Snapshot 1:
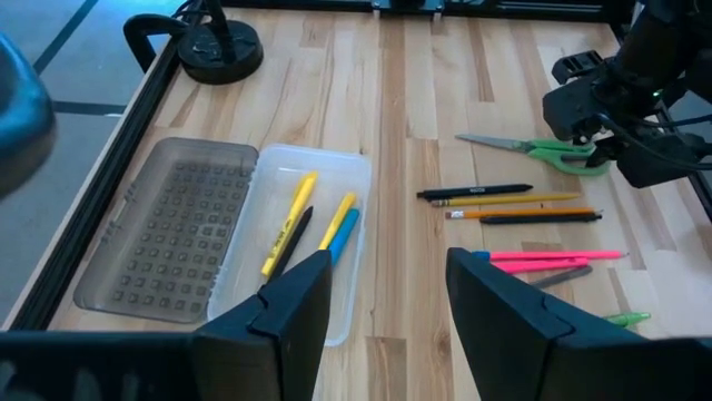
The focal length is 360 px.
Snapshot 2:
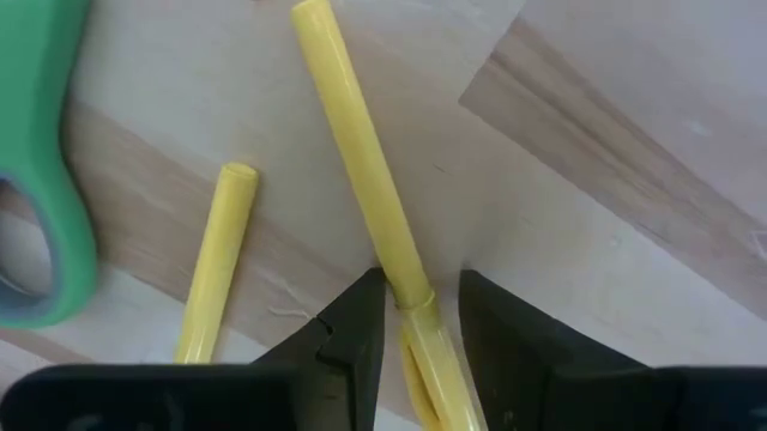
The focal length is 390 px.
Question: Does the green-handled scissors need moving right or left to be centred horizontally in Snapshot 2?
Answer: Right.

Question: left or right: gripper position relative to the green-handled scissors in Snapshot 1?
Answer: Left.

